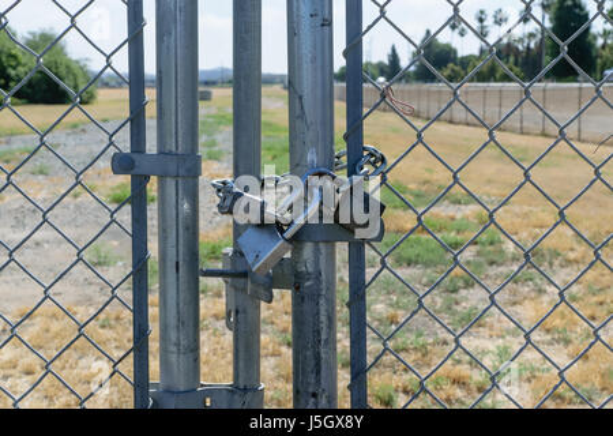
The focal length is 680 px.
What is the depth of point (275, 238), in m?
0.99
